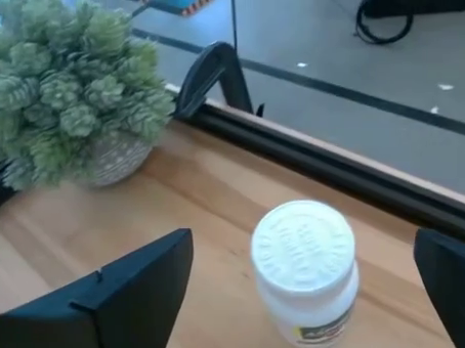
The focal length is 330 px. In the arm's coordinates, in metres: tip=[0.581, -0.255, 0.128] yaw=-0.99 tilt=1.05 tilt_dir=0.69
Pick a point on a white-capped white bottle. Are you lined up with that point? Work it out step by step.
White-capped white bottle: at (304, 268)
Where the gripper would land if lowered straight down: (316, 275)
Offset right in the image ~ -0.004 m
Offset up in the image ~ 0.004 m
Image right, in the arm's axes = (cos(yaw), sin(yaw)) = (cos(-0.99), sin(-0.99)) = (0.549, -0.836)
Image up, in the arm's axes = (-sin(yaw), cos(yaw)) = (0.836, 0.549)
Move = offset right * image right + offset up * image up = -0.004 * (0.549, -0.836) + 0.004 * (0.836, 0.549) = (0.001, 0.006) m
Goal = tip + move = (0.581, -0.255) + (0.001, 0.006) = (0.582, -0.249) m
Distance to move = sqrt(0.001**2 + 0.006**2) = 0.006 m
Lined up (within 0.02 m)? 0.006 < 0.02, so yes
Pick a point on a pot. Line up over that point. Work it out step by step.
Pot: at (118, 159)
Where the gripper would land if lowered straight down: (316, 275)
Offset right in the image ~ -0.157 m
Offset up in the image ~ 0.132 m
Image right, in the arm's axes = (cos(yaw), sin(yaw)) = (cos(-0.99), sin(-0.99)) = (0.549, -0.836)
Image up, in the arm's axes = (-sin(yaw), cos(yaw)) = (0.836, 0.549)
Move = offset right * image right + offset up * image up = -0.157 * (0.549, -0.836) + 0.132 * (0.836, 0.549) = (0.024, 0.204) m
Goal = tip + move = (0.581, -0.255) + (0.024, 0.204) = (0.605, -0.051) m
Distance to move = sqrt(0.024**2 + 0.204**2) = 0.205 m
Lined up before the move (within 0.02 m)? 0.205 >= 0.02, so no
